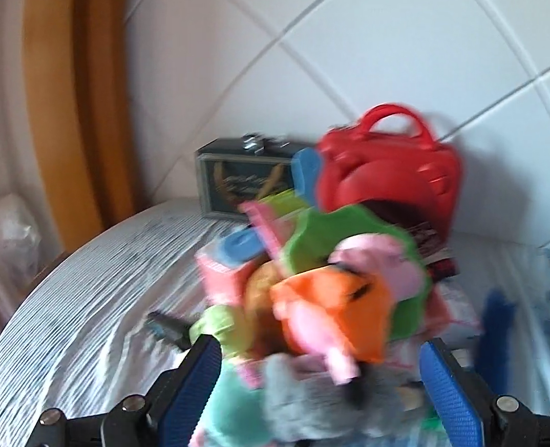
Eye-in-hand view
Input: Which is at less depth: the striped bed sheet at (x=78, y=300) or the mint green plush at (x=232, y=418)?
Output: mint green plush
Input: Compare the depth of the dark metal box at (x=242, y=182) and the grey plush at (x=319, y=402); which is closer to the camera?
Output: grey plush
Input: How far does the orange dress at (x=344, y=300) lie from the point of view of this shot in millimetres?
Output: 296
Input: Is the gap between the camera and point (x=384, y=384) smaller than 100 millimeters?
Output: no
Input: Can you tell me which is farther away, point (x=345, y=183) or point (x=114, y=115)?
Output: point (x=114, y=115)
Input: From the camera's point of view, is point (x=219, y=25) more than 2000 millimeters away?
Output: no
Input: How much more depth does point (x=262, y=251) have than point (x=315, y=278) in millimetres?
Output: 120
